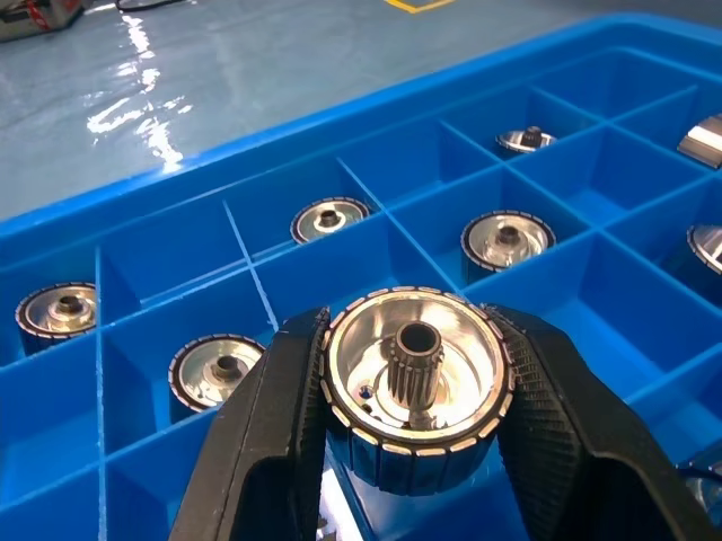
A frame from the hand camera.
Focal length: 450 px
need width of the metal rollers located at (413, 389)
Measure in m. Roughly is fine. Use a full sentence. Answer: To grasp the metal rollers located at (413, 389), the gripper must open about 0.03 meters.
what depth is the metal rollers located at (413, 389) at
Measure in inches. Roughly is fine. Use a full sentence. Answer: Relative to the camera, the metal rollers located at (413, 389) sits at a depth of 3 inches.
